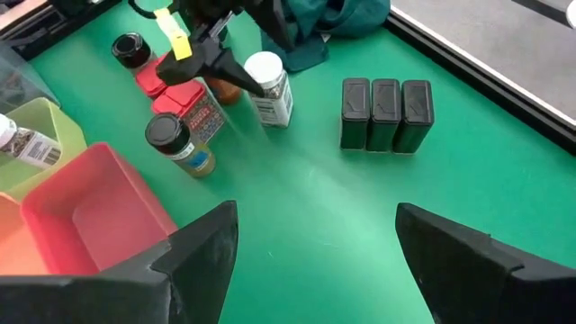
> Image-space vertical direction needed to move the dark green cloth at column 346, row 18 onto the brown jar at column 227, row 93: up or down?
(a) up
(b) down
(b)
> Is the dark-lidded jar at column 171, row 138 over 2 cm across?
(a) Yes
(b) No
(a)
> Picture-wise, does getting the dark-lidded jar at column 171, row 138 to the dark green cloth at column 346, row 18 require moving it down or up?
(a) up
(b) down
(a)
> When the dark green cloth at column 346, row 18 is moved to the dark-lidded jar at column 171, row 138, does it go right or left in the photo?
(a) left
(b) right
(a)
